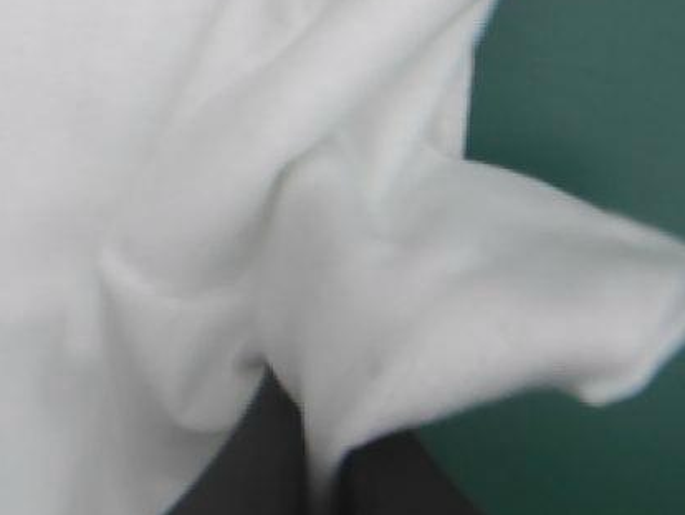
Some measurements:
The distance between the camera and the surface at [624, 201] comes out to 183mm.
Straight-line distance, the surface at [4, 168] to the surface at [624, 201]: 144mm.
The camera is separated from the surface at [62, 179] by 192mm.
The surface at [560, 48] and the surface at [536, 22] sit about 8mm from each other.
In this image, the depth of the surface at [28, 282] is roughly 199mm.
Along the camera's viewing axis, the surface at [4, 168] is 193mm out.
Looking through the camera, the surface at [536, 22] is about 174mm away.
